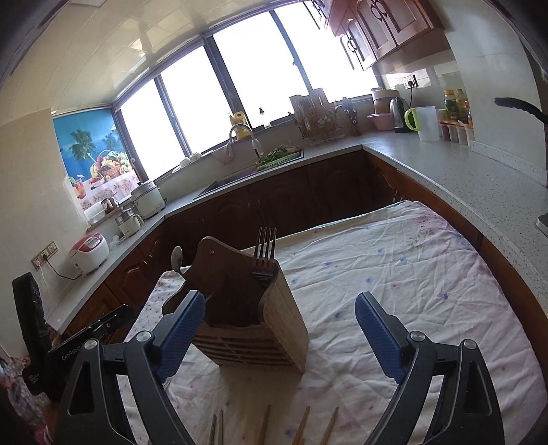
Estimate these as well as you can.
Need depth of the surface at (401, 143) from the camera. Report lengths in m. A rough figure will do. 0.78 m, roughly.
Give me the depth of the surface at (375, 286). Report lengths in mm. Close to 301 mm.
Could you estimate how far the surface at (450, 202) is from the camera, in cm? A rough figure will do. Maybe 34 cm.
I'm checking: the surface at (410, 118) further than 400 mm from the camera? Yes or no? yes
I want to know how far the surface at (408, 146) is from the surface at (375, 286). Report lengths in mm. About 729 mm, straight-line.
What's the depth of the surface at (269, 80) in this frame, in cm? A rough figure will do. 147 cm.
